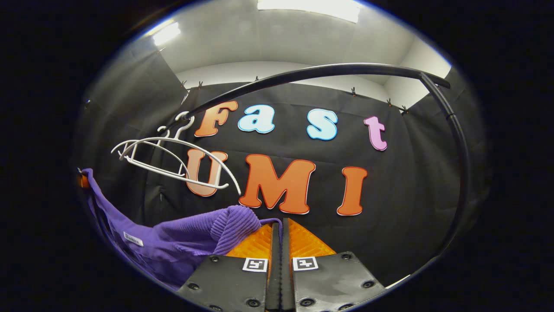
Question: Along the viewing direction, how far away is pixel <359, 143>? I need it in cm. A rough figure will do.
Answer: 74 cm

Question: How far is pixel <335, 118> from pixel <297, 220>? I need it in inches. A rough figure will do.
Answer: 29 in

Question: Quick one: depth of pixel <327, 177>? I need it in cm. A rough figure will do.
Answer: 69 cm

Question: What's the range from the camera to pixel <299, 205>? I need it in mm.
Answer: 651 mm

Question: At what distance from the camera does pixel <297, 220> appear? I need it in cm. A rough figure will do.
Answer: 63 cm

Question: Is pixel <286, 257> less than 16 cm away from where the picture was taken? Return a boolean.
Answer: true

